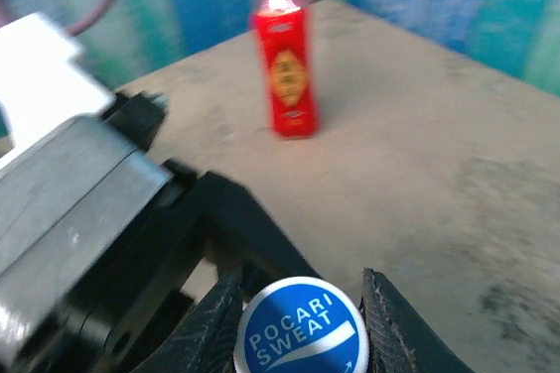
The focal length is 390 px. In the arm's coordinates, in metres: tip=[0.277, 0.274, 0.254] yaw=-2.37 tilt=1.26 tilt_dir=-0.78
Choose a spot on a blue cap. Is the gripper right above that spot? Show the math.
Blue cap: at (302, 349)
Going straight down, the gripper lands at: (303, 293)
Offset right in the picture ≈ -0.001 m
Offset up in the picture ≈ -0.015 m
Picture right, in the arm's axes = (cos(yaw), sin(yaw)) = (cos(-2.37), sin(-2.37)) = (-0.717, -0.697)
Picture up, in the arm's axes = (-sin(yaw), cos(yaw)) = (0.697, -0.717)
Move = offset right × picture right + offset up × picture up = -0.001 × (-0.717, -0.697) + (-0.015) × (0.697, -0.717) = (-0.010, 0.011) m
New position = tip + move = (0.277, 0.274) + (-0.010, 0.011) = (0.267, 0.285) m
Distance to move = √((-0.010)² + 0.011²) = 0.015 m
Lined up (within 0.02 m)? 0.015 < 0.02, so yes
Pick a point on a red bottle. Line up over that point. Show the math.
Red bottle: at (280, 17)
Going straight down, the gripper lands at: (303, 293)
Offset right in the picture ≈ -0.026 m
Offset up in the picture ≈ 0.330 m
Picture right, in the arm's axes = (cos(yaw), sin(yaw)) = (cos(-2.37), sin(-2.37)) = (-0.717, -0.697)
Picture up, in the arm's axes = (-sin(yaw), cos(yaw)) = (0.697, -0.717)
Move = offset right × picture right + offset up × picture up = -0.026 × (-0.717, -0.697) + 0.330 × (0.697, -0.717) = (0.249, -0.218) m
New position = tip + move = (0.277, 0.274) + (0.249, -0.218) = (0.526, 0.056) m
Distance to move = √(0.249² + (-0.218)²) = 0.331 m
Lined up to begin with (within 0.02 m)? 0.331 ≥ 0.02, so no
